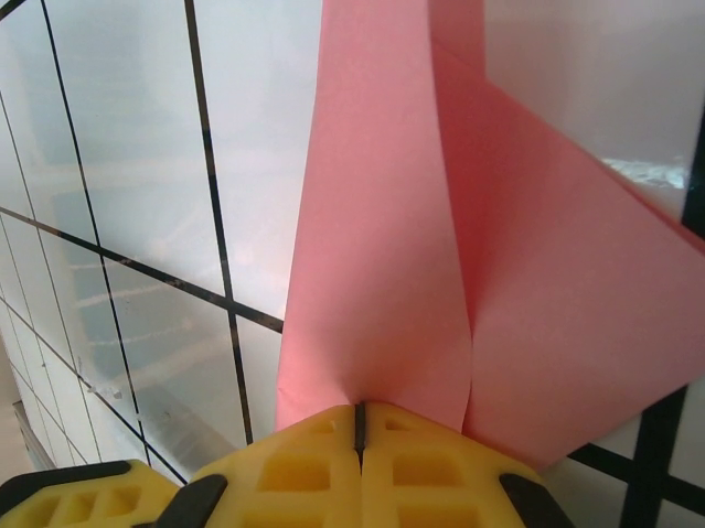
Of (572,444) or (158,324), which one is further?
(158,324)

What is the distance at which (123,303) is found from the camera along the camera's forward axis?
0.18m

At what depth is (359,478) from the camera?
0.203ft

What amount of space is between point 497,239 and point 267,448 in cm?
4.9

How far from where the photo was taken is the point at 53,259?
246 mm

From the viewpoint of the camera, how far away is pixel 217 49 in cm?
9.7

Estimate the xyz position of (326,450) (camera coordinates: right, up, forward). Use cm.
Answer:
(-0.4, -3.0, 7.0)

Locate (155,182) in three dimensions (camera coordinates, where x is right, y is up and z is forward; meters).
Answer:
(-0.061, 0.025, 0.135)

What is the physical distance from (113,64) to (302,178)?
0.09 metres

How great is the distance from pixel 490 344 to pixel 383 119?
0.04 m

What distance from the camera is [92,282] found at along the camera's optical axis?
8.15 inches

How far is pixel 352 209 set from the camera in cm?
7.9

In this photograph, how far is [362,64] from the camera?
0.07m

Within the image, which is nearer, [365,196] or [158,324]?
[365,196]

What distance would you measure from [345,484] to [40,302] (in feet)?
1.06

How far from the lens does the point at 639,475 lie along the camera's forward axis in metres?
0.06

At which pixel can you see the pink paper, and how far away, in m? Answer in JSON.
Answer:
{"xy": [375, 273], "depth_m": 0.079}
